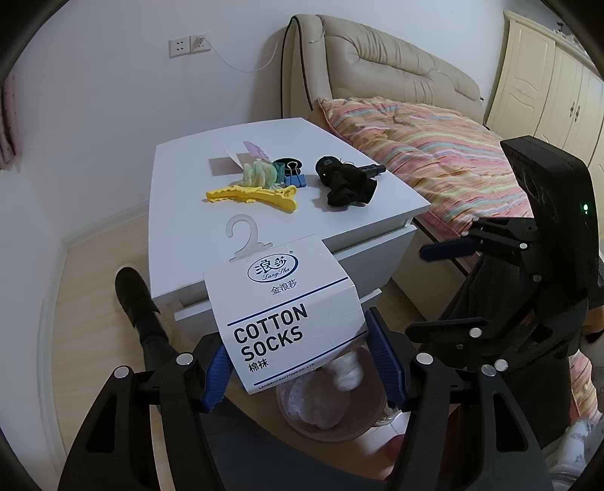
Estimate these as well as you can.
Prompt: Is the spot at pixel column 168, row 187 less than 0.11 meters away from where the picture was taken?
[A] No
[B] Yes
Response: A

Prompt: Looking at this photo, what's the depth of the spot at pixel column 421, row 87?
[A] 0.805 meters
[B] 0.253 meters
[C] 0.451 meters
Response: A

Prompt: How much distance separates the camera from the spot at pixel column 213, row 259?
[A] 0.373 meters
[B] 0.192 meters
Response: B

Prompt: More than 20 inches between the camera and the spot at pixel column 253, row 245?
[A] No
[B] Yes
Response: A

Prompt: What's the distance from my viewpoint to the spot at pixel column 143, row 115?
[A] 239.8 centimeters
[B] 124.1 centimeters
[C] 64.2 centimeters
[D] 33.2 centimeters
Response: C

